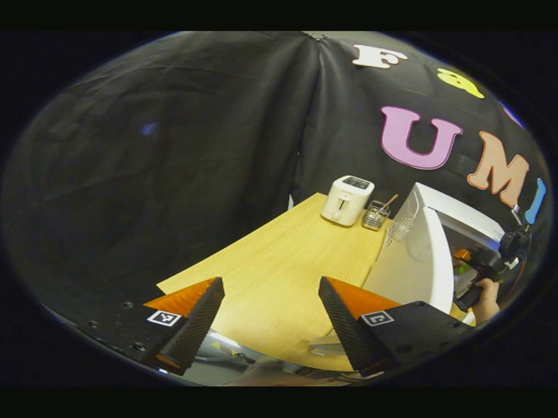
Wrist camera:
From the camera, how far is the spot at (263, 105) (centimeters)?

About 52.0 centimeters.

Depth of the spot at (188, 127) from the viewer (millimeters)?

394 millimeters or so.

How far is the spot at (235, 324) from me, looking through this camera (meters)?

It's roughly 0.254 meters from the lens.

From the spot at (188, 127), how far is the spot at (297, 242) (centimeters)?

It comes to 45.6 centimeters.

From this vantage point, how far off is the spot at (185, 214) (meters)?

I'd estimate 0.505 meters.

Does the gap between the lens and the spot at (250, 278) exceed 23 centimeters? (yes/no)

yes

